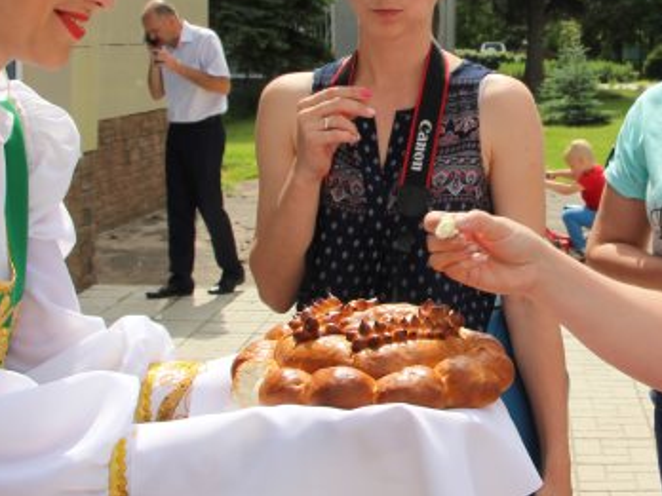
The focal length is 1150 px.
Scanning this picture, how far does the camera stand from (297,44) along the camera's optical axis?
2851 centimetres

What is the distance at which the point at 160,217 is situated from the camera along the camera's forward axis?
13.5m

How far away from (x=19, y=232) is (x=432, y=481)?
947mm

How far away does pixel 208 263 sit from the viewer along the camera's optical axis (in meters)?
10.9

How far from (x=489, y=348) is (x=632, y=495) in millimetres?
3596

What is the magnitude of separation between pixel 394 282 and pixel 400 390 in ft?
2.52

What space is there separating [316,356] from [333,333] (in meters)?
0.08

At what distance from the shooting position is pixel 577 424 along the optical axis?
6.32m

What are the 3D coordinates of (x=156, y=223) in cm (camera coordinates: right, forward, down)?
(-191, 1308, -29)

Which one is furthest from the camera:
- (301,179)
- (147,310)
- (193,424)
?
(147,310)

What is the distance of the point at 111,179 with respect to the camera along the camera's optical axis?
38.1 feet

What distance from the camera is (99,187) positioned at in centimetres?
1119

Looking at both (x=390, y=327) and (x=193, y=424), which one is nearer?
(x=193, y=424)

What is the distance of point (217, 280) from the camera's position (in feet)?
33.0

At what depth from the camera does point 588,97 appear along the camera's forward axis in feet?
98.3

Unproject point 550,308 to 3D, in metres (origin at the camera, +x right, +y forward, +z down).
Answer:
(0.45, 2.34, 0.13)

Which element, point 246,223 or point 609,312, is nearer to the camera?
point 609,312

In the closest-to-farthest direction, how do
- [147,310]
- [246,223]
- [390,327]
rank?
[390,327]
[147,310]
[246,223]

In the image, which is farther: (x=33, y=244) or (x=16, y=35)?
(x=33, y=244)

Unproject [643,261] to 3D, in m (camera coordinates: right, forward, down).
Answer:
(0.86, 3.11, 0.04)

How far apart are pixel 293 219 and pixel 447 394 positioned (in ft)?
2.75

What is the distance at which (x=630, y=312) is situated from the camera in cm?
227

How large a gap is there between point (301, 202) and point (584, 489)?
3.32 meters
